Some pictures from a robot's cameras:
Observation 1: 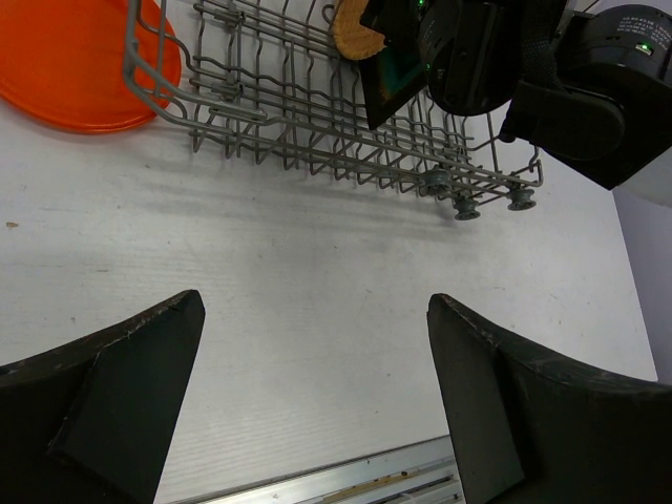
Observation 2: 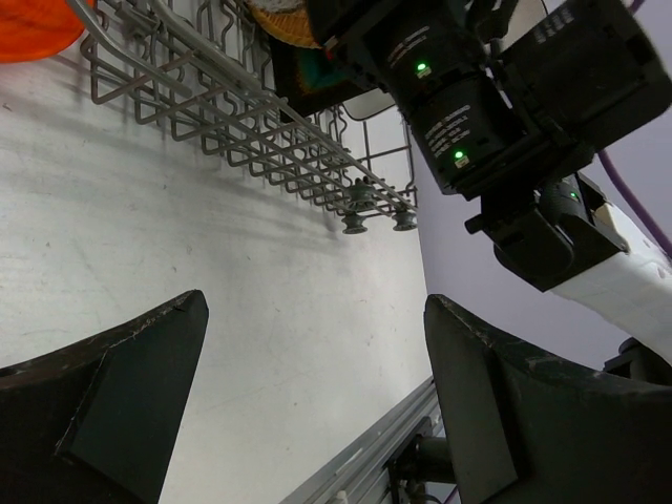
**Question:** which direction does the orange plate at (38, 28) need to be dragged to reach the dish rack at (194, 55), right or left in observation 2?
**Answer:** right

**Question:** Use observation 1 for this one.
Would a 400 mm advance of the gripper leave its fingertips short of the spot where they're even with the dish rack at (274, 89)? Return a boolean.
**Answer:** false

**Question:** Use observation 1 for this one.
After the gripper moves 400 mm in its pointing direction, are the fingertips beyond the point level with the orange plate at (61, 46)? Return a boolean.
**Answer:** true

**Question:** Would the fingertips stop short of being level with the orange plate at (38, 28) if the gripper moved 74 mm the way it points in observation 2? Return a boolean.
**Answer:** true

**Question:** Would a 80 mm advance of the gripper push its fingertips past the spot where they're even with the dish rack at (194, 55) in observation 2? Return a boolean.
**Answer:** false

